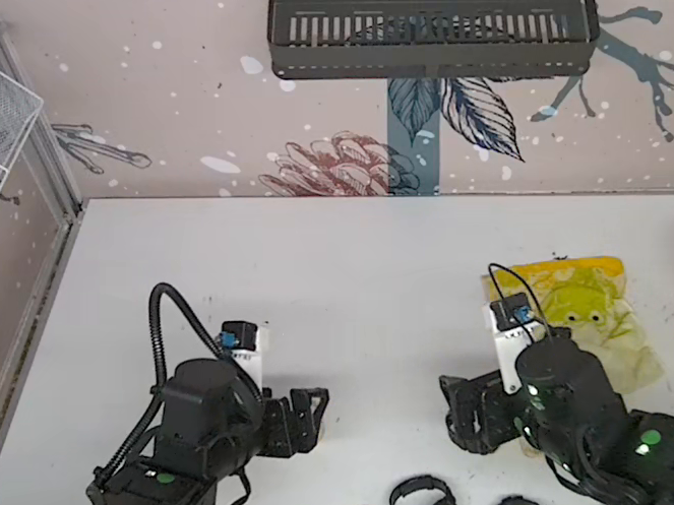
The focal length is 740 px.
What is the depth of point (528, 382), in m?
0.615
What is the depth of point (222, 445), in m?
0.719
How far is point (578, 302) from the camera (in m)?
1.089
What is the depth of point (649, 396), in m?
0.992
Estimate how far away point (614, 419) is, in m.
0.626
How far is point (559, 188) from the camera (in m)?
1.272
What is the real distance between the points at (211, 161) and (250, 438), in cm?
60.4
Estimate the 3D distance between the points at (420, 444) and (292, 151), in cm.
53.1
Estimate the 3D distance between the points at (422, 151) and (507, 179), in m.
0.157
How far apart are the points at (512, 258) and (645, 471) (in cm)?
60.3
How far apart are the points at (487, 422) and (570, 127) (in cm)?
62.5
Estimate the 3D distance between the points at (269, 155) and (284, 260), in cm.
18.9
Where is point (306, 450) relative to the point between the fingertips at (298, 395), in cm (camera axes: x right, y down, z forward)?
1.9, 4.2, -9.0
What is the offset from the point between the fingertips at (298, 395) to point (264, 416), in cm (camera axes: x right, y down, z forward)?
-2.4, 0.3, -10.1
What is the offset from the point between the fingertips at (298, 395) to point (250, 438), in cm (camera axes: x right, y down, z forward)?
-3.4, 2.1, -12.6
